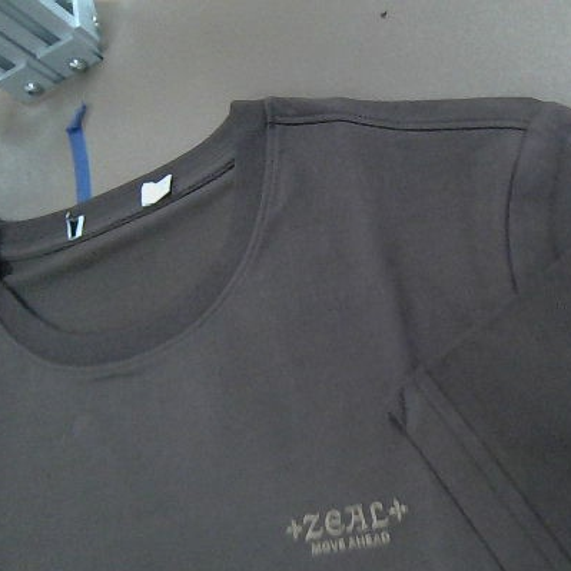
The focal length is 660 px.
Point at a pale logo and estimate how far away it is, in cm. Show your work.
Pixel: (357, 528)
Endpoints: (344, 508), (350, 549)
Span in the image = sqrt((350 - 344)^2 + (549 - 508)^2) = 41 px
Physical span ≈ 1.7 cm
Distance from the camera = focal length * physical span / span in the image = 660 * 1.7 / 41 = 27.4 cm
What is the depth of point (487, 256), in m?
0.273
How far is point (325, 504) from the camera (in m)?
0.279
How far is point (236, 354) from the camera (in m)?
0.309
